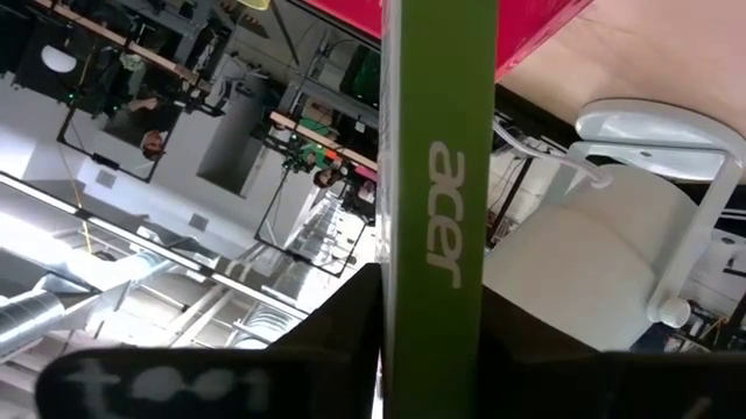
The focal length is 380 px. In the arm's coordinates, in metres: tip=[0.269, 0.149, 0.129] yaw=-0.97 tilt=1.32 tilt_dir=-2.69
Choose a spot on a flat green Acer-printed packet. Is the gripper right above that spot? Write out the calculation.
Flat green Acer-printed packet: pixel (437, 185)
Where the gripper would land: (565, 9)
Offset right in the image ≈ -0.012 m
Offset up in the image ≈ 0.046 m, ignoring height (the point only appears below the landing spot because of the viewpoint)
Image right, in the arm's axes = (cos(yaw), sin(yaw)) = (cos(-0.97), sin(-0.97)) = (0.565, -0.825)
Image up, in the arm's axes = (-sin(yaw), cos(yaw)) = (0.825, 0.565)
Move = offset right * image right + offset up * image up = -0.012 * (0.565, -0.825) + 0.046 * (0.825, 0.565) = (0.031, 0.036) m
Target = tip + move = (0.269, 0.149) + (0.031, 0.036) = (0.300, 0.185) m
Distance to move = sqrt(0.031^2 + 0.036^2) = 0.048 m
Lined up (within 0.02 m)? 0.048 >= 0.02, so no
